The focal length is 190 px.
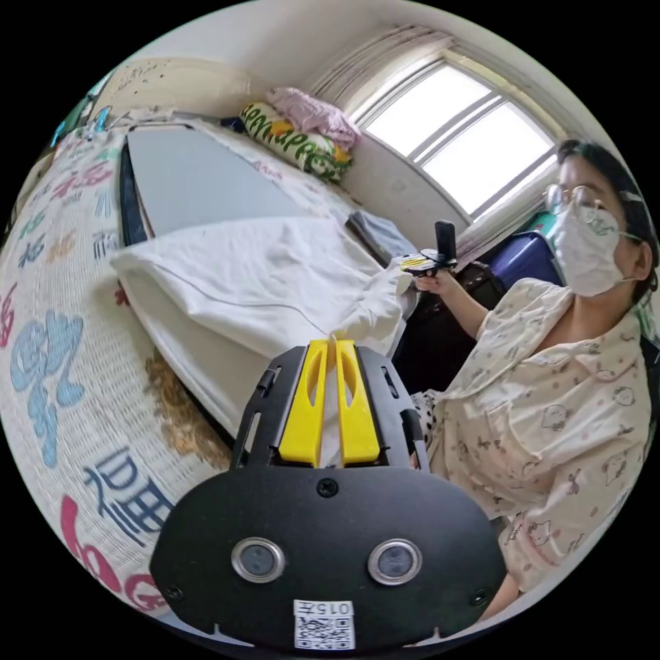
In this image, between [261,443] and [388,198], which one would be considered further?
[388,198]

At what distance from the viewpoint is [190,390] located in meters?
0.202

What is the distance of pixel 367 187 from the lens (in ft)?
5.375

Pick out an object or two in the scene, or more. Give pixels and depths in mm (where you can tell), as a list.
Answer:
- patterned bedspread (47, 357)
- grey board (199, 179)
- person (563, 413)
- white long sleeve (262, 282): 327 mm

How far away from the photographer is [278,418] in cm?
7.2

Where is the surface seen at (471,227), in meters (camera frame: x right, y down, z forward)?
(1.207, -0.945, 1.246)

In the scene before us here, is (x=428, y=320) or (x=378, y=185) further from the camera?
(x=378, y=185)

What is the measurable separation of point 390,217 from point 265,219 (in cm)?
167.1

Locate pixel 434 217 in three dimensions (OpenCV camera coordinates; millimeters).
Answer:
(970, -1131, 1480)

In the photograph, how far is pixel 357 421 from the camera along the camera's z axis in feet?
0.235

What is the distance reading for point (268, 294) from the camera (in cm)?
31.9

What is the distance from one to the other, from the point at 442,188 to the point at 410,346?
1.549 metres

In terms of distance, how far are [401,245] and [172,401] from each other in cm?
111.4

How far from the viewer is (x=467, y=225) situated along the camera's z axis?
1357 mm

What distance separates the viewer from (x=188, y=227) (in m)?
0.303

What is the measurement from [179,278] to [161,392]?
0.545 feet

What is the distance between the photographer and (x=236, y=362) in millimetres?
243
